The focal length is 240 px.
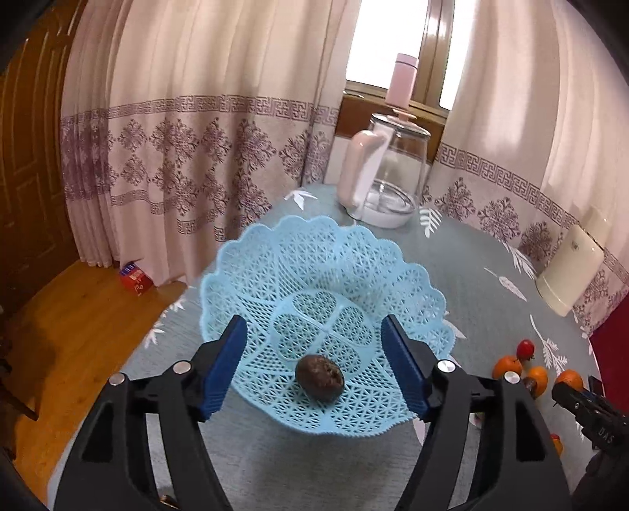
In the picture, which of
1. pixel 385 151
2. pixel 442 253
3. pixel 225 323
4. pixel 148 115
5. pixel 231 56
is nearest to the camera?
pixel 225 323

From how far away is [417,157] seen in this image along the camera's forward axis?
14.75 inches

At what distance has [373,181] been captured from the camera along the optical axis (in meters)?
0.38

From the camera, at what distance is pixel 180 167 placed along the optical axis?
61.4 cm

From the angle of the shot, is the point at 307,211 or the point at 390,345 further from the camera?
the point at 307,211

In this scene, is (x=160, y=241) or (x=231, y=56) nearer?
(x=231, y=56)

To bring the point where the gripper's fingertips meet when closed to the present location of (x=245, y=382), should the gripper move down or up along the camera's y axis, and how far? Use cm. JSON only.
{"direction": "down", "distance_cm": 4.6}

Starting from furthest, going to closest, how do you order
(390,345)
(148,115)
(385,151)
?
1. (148,115)
2. (385,151)
3. (390,345)

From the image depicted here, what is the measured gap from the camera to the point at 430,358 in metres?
0.08

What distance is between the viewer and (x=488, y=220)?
1.757ft

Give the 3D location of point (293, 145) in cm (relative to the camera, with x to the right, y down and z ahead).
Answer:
(-4.6, -27.9, 55.8)

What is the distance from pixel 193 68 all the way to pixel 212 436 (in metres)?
0.77

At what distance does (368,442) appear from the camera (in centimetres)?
14.4

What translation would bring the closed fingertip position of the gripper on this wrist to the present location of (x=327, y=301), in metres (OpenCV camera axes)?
(0.016, 0.011, 0.121)

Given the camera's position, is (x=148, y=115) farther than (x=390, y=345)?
Yes

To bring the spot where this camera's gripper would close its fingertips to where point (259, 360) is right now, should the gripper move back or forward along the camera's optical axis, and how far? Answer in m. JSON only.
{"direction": "forward", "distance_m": 0.047}

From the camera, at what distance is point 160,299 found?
1.01 m

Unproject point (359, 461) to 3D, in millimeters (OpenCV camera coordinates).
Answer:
(35, 151, 130)

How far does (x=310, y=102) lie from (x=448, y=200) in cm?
41.8

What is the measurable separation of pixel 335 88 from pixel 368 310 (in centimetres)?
53.6

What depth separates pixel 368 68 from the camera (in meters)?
0.58

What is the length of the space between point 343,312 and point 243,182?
56.1 centimetres

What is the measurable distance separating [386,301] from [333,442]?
0.15 metres

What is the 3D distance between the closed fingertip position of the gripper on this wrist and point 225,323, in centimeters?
8.2

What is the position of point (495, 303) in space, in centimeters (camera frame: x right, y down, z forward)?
(29.1, 7.3, 29.9)

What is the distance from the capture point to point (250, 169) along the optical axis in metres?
0.63

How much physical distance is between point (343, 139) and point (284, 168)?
178 mm
